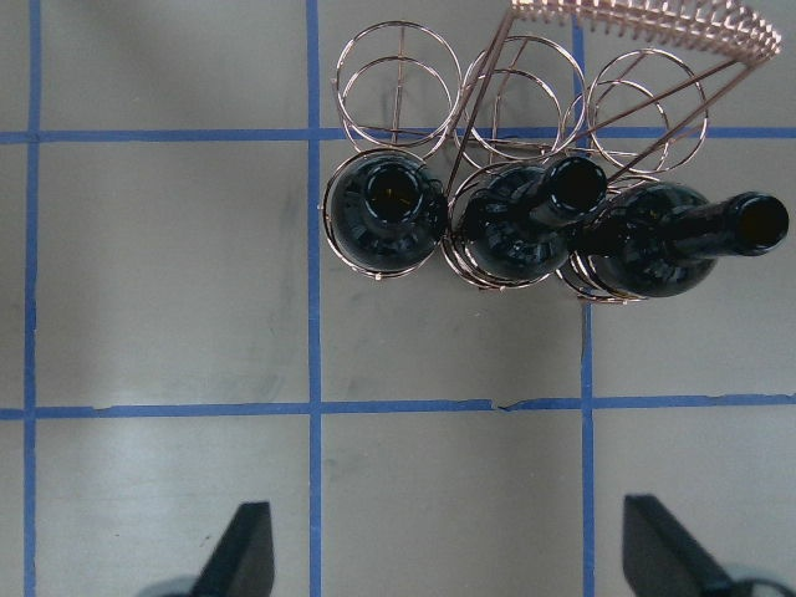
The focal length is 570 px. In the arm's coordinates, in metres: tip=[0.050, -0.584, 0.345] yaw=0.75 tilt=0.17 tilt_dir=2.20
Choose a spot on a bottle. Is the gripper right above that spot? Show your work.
Bottle: at (656, 241)
Going straight down, the gripper lands at: (408, 394)
Gap right in the image ≈ 0.138 m
Gap up in the image ≈ 0.101 m
Image right, in the arm's axes = (cos(yaw), sin(yaw)) = (cos(0.75), sin(0.75)) = (0.732, 0.682)
Image up, in the arm's axes = (-sin(yaw), cos(yaw)) = (-0.682, 0.732)
Move = gap right × image right + gap up × image up = 0.138 × (0.732, 0.682) + 0.101 × (-0.682, 0.732) = (0.032, 0.168) m
New position = tip + move = (0.050, -0.584) + (0.032, 0.168) = (0.082, -0.416) m
Length of the move = √(0.032² + 0.168²) = 0.171 m
Lined up (within 0.02 m)? 0.171 ≥ 0.02, so no
